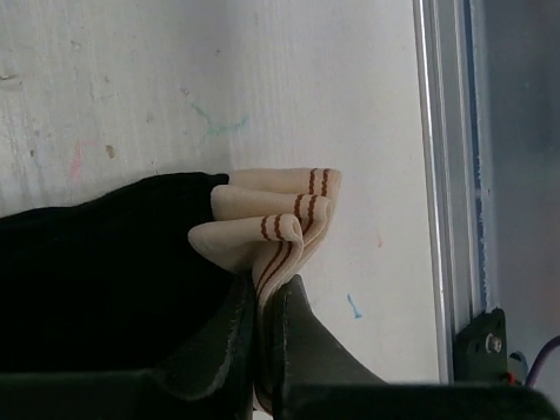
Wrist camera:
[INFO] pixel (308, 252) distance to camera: 12.9 cm.
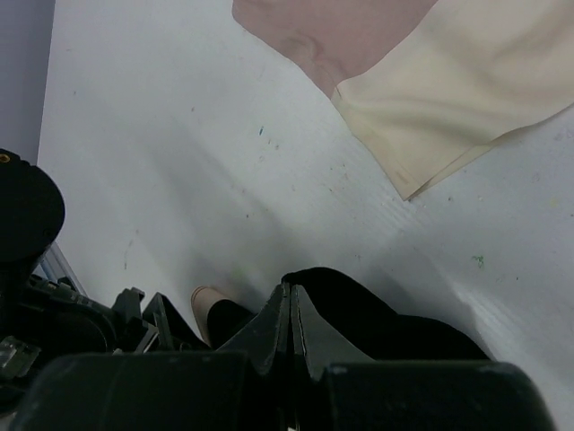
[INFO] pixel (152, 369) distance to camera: 3.3 cm.
